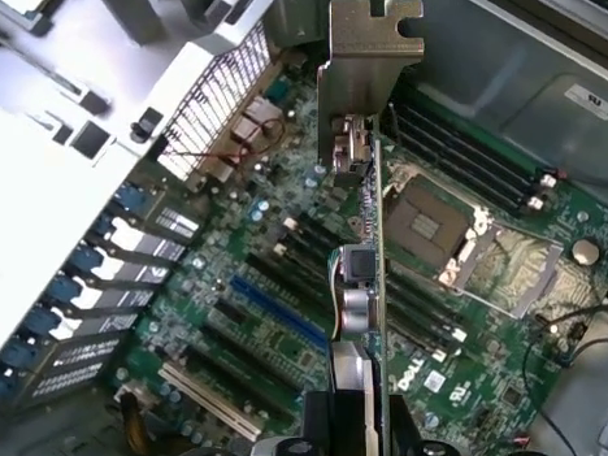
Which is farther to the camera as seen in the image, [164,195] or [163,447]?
[163,447]

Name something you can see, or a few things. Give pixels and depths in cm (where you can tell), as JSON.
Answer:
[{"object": "green motherboard", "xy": [289, 286], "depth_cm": 39.4}, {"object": "gpu", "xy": [361, 286]}]

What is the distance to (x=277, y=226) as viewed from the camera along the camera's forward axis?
40.1cm

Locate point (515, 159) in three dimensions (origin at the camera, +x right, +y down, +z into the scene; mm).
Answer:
(167, -55, 399)

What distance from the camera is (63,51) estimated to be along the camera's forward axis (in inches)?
17.43

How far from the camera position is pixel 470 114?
39.8 centimetres

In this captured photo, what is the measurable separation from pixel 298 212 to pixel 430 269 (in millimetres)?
110

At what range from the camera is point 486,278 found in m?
0.387

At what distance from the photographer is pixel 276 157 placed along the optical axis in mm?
408

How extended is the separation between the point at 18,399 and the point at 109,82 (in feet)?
0.883

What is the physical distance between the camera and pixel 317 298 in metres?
0.390

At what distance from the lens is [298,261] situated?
390 millimetres

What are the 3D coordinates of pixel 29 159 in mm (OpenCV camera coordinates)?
(-235, -59, 438)

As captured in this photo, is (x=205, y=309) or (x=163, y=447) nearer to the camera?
(x=163, y=447)

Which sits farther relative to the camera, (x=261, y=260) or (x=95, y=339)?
(x=261, y=260)

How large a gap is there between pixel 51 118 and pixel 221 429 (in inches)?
10.92

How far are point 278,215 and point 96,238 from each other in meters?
0.150

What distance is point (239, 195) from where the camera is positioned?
40.5cm
